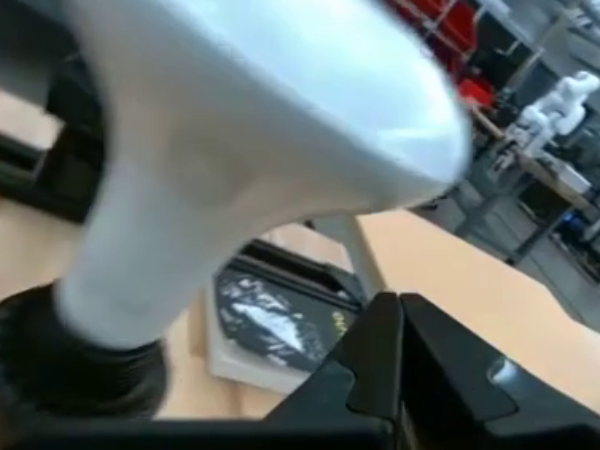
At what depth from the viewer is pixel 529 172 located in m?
3.25

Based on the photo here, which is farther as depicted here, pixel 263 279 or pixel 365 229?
pixel 365 229

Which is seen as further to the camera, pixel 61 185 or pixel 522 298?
pixel 522 298

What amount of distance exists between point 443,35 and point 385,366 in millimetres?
3641

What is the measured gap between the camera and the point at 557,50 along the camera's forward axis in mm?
4611

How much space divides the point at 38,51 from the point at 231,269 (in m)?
2.30

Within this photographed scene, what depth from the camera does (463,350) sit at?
0.07m

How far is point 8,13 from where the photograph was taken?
2.51 meters

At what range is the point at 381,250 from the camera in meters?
0.85

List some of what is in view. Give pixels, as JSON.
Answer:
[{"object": "black socket", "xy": [51, 369]}]

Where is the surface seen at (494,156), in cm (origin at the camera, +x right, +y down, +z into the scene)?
(133.1, -46.9, 340.7)

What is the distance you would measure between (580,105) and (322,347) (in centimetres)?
308.8

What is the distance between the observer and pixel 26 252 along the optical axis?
0.44 meters

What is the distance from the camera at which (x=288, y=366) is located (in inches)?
19.35

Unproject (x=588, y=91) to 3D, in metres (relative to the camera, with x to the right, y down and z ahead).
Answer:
(1.742, -0.809, 2.941)

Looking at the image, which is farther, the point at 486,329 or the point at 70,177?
the point at 486,329

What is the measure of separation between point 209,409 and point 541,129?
3.16 m

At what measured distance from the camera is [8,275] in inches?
16.40
